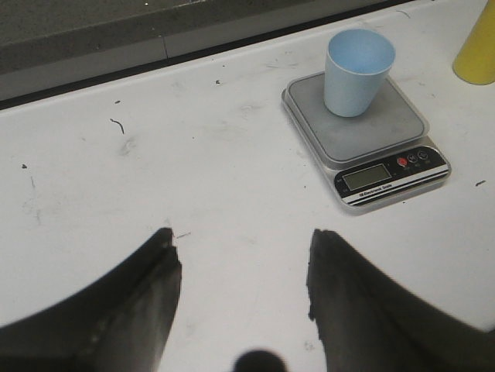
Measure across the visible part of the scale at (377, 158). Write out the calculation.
Real span ≈ 14.6 cm
Opposite edges: (316, 161), (413, 106)
Span in pixels = √((413 − 316)² + (161 − 106)²) = 112 px
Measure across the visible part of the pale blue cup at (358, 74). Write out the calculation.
Real span ≈ 6.8 cm
Opposite edges: (325, 59), (381, 85)
Span in pixels = √((381 − 325)² + (85 − 59)²) = 62 px
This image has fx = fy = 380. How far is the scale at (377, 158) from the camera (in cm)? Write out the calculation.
Depth = focal length × real span / span in pixels = 380 × 14.6 / 112 = 49.5 cm
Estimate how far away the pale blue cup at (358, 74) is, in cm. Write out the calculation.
Depth = focal length × real span / span in pixels = 380 × 6.8 / 62 = 41.7 cm
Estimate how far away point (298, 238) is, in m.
0.43
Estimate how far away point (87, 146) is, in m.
0.50
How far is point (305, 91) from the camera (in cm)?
50.3
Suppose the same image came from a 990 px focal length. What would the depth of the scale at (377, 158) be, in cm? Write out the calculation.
Depth = focal length × real span / span in pixels = 990 × 14.6 / 112 = 129.1 cm
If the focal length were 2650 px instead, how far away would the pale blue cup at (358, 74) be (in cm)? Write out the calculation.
Depth = focal length × real span / span in pixels = 2650 × 6.8 / 62 = 290.6 cm
